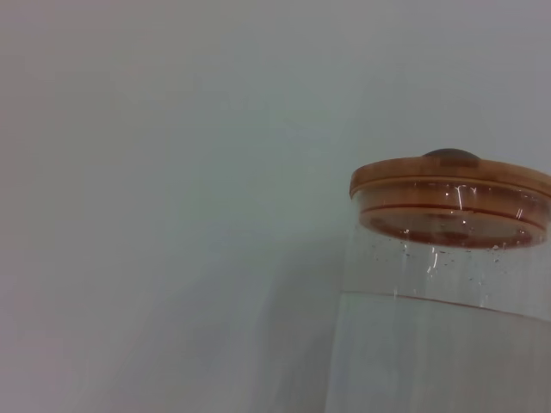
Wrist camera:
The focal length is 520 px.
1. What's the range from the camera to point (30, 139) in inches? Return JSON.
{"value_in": 18.6}
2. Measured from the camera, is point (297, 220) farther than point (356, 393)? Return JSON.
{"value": true}
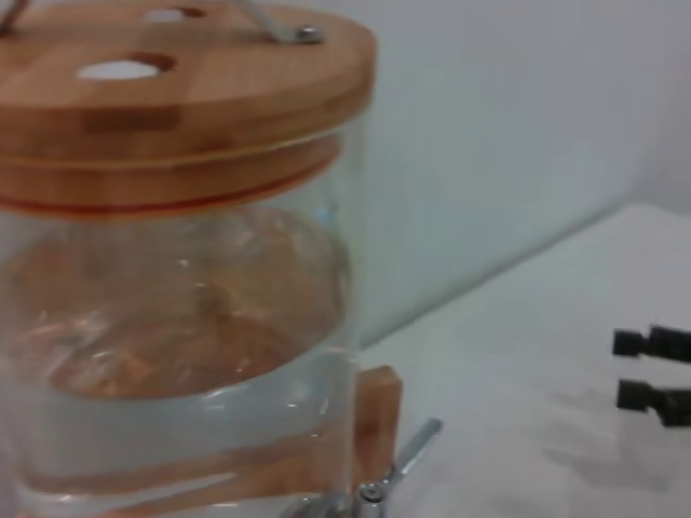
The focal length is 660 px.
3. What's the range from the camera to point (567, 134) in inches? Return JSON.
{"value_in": 26.5}
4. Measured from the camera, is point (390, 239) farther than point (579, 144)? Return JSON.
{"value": false}
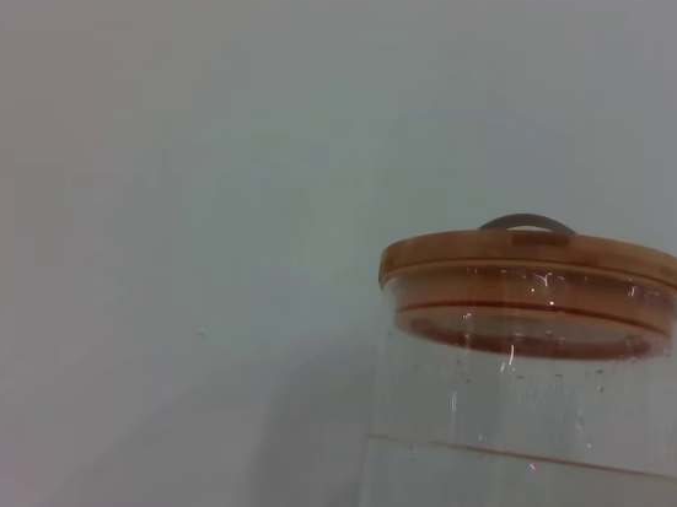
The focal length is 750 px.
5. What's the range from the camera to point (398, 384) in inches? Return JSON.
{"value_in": 14.7}
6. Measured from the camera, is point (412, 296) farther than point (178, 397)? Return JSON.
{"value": false}
